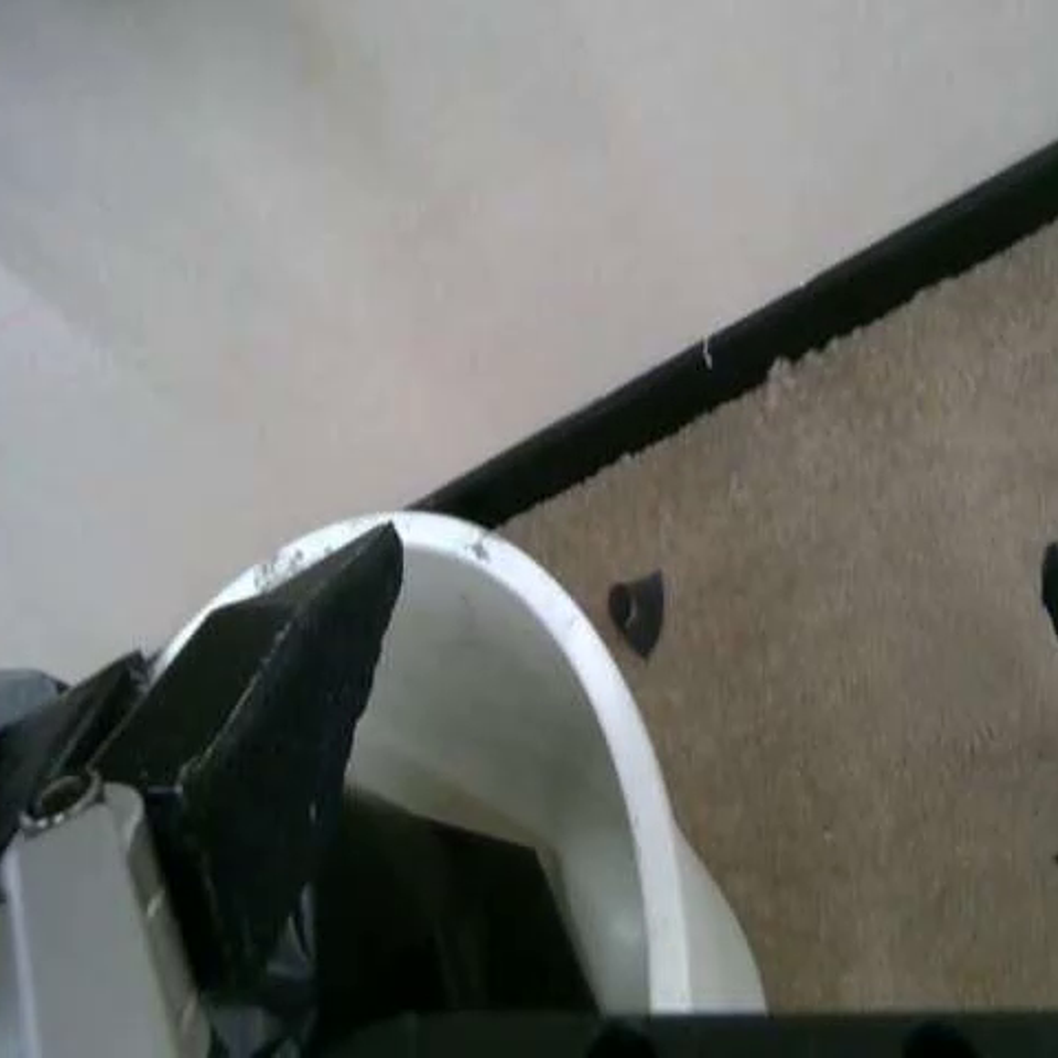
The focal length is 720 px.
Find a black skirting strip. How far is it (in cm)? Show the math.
Position in the image: (937, 258)
Edge pixels: (875, 244), (907, 300)
Size in pixels = √((907 - 875)² + (300 - 244)²) = 64 px
Physical size ≈ 4.4 cm
Depth = focal length × physical size / size in pixels = 720 × 4.4 / 64 = 49.5 cm
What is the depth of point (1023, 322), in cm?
49.5
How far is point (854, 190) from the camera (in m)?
0.47
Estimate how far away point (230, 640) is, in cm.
8.5
